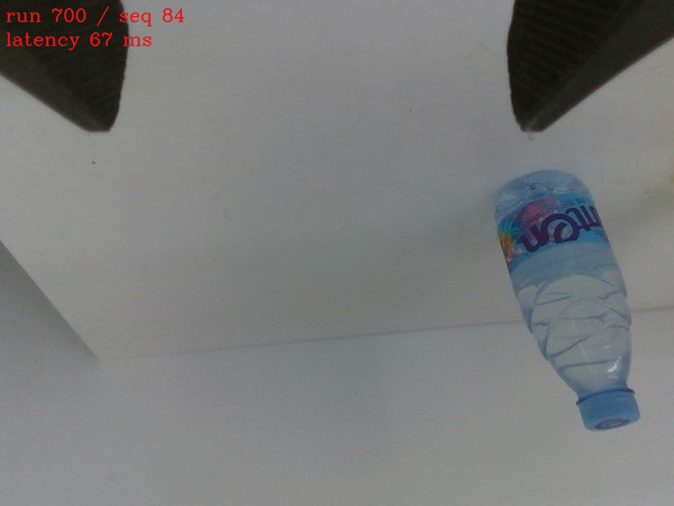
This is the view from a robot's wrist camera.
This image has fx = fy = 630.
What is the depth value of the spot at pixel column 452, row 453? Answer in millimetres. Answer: 574 mm
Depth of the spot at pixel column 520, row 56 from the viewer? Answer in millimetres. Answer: 111 mm
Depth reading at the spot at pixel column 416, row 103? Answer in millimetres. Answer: 354 mm
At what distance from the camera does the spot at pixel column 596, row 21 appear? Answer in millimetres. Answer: 82 mm
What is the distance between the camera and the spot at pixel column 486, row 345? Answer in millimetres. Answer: 628 mm
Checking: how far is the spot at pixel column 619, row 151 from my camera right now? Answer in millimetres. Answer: 410 mm
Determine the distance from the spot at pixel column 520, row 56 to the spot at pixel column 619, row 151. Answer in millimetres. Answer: 338 mm
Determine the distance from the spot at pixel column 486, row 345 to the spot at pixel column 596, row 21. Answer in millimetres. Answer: 571 mm
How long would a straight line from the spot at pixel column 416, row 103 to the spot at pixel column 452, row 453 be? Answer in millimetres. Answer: 350 mm
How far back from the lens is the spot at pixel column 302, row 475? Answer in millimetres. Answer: 569 mm
